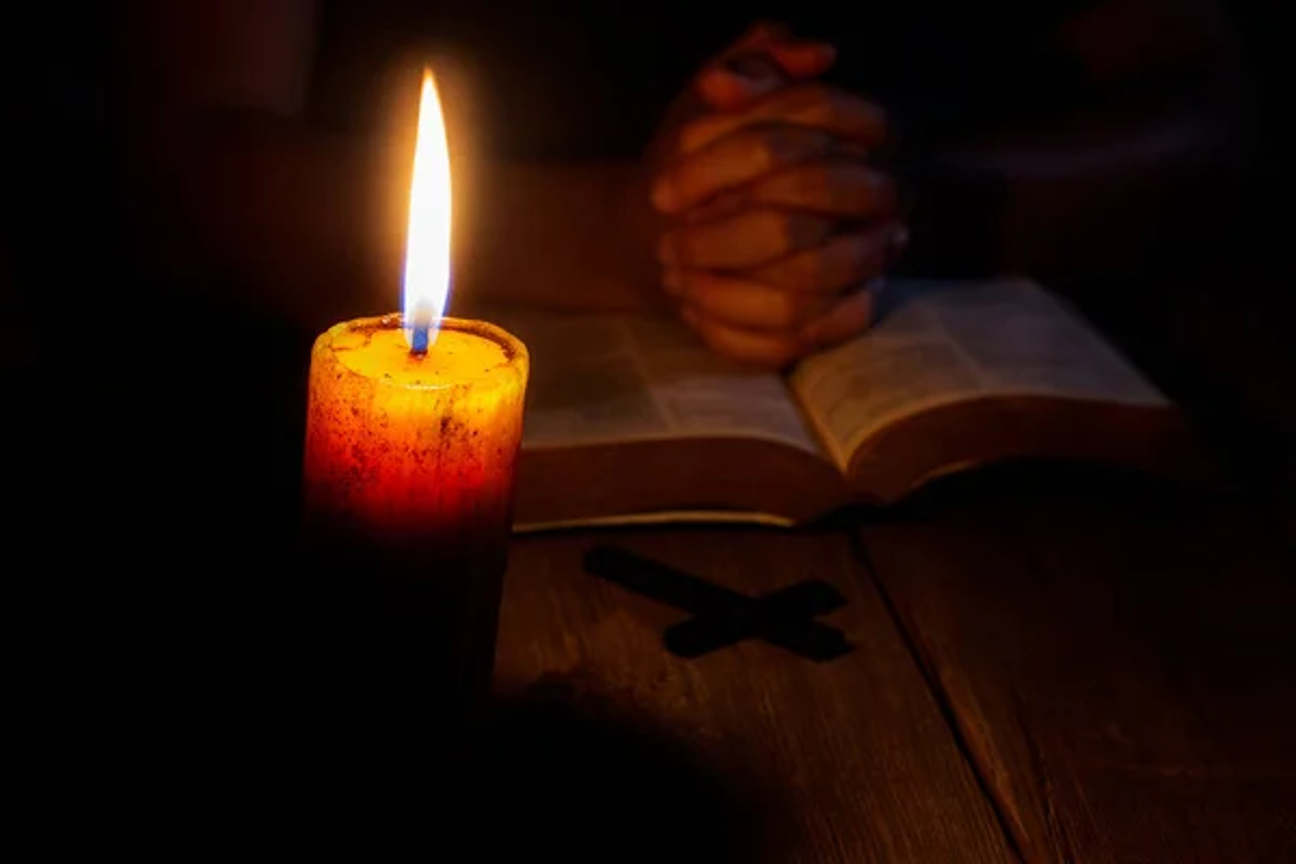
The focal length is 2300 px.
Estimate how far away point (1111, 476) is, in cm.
93.2
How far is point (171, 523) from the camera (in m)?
0.816
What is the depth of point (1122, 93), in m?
1.320
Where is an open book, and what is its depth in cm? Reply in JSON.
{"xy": [821, 409], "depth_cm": 93.2}
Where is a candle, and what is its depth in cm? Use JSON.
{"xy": [417, 452], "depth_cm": 61.8}
